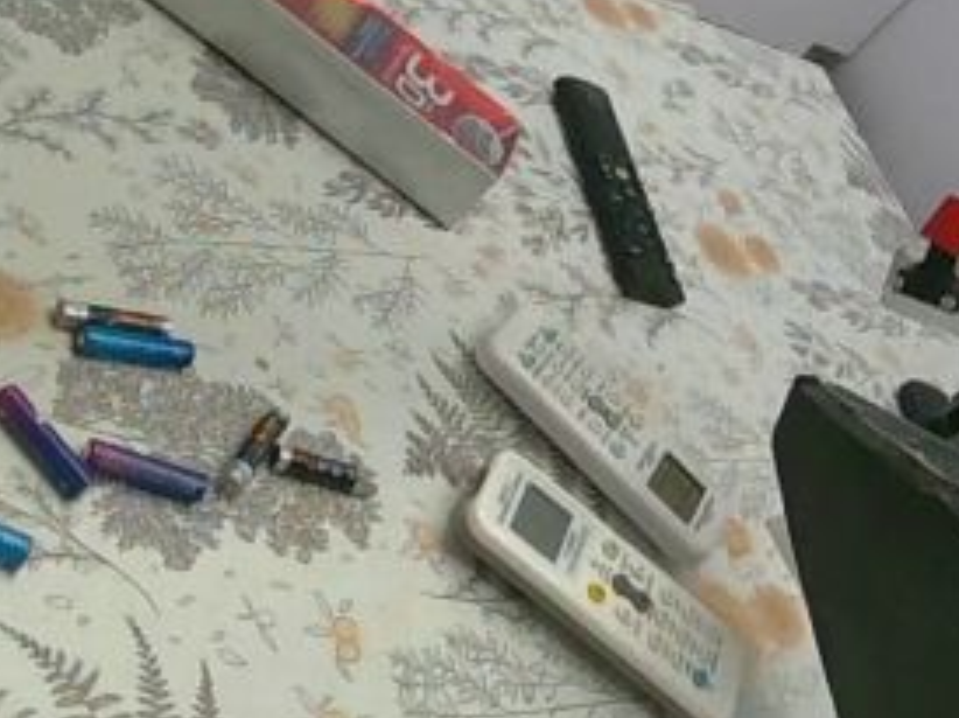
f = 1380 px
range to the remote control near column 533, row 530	52.5 cm
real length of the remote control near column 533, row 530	12.8 cm
